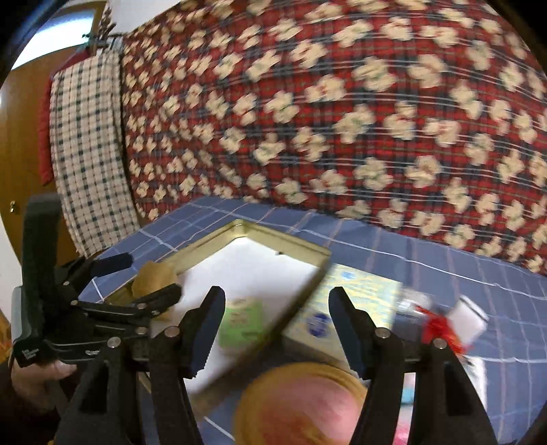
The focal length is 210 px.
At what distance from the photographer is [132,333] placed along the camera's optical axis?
0.318 feet

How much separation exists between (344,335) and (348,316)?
1.0 centimetres

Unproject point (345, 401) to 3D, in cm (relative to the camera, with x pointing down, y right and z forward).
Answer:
(12.7, 5.3, 11.8)

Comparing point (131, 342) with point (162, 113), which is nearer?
point (131, 342)

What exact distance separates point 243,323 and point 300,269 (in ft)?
0.459

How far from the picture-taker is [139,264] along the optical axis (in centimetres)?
35.3

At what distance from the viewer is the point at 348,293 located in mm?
215

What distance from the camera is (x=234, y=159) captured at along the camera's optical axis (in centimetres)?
52.0

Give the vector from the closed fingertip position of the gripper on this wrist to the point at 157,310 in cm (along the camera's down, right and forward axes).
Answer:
(2.0, -9.1, 0.5)

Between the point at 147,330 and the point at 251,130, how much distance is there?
46.6 cm

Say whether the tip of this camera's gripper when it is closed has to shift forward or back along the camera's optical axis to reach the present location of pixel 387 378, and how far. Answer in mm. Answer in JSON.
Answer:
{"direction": "back", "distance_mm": 78}

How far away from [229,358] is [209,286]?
0.127m

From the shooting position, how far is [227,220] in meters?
0.499

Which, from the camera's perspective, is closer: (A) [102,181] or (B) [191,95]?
(B) [191,95]

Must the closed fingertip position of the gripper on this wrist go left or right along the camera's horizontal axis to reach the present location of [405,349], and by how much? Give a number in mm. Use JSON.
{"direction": "right", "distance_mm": 55}

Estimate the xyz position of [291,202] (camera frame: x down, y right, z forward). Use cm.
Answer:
(-8.4, 3.8, 52.0)

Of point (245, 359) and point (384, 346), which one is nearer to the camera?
point (384, 346)

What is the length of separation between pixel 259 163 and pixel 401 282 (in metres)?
0.406

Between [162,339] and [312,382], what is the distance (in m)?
0.126

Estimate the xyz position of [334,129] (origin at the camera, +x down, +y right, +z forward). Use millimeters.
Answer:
(-210, 116, 367)

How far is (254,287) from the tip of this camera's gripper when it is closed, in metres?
0.176

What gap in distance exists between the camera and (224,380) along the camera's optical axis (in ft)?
0.490

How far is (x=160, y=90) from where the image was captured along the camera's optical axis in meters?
0.503

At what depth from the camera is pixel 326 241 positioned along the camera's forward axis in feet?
1.330

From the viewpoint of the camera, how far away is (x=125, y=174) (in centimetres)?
76.5

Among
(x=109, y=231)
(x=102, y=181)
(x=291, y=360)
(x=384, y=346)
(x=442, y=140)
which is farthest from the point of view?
(x=109, y=231)

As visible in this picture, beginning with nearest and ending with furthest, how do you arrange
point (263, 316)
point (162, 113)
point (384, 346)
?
point (384, 346) < point (263, 316) < point (162, 113)
